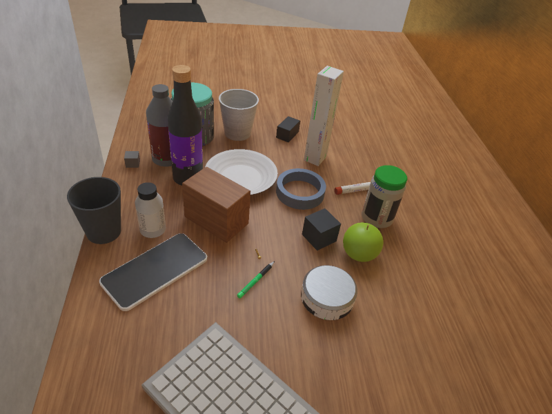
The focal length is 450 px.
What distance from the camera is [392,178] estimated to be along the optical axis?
0.78 meters

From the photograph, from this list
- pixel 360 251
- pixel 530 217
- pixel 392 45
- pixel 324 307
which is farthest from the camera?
pixel 392 45

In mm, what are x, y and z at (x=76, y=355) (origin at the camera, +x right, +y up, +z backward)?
(-271, -202, -614)

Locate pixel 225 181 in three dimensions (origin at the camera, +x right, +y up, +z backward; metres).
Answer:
(-0.086, 0.045, -0.779)

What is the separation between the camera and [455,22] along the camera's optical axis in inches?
48.07

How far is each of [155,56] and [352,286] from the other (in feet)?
3.03

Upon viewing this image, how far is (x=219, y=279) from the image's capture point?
0.73 metres

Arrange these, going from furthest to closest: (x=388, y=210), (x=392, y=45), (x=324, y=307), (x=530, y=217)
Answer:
(x=392, y=45)
(x=530, y=217)
(x=388, y=210)
(x=324, y=307)

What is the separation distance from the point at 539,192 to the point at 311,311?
1.806 feet

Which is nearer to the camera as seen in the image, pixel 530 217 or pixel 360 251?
pixel 360 251

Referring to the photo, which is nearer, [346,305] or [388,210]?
[346,305]

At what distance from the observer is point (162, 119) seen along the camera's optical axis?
0.85 meters

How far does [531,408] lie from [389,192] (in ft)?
1.23

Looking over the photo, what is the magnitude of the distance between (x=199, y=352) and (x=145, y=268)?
18.1 cm

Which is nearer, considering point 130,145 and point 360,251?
point 360,251

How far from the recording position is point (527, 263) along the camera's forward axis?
81.1cm

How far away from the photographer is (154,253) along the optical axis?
0.74 metres

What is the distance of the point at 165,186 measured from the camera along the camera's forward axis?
0.88m

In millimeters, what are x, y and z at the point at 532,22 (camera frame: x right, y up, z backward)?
(523, 377, -920)

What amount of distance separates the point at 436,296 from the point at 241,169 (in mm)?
446

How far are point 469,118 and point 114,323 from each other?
96.7cm

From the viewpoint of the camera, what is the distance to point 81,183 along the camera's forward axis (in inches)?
29.01

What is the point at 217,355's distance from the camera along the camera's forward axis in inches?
24.10
